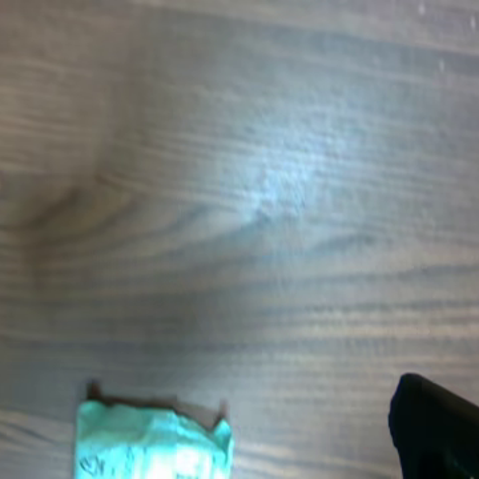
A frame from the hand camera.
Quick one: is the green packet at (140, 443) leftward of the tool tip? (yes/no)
yes
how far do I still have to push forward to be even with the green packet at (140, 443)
about 7.3 cm
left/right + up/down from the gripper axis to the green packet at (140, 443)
left: 1.8 cm / down: 10.8 cm
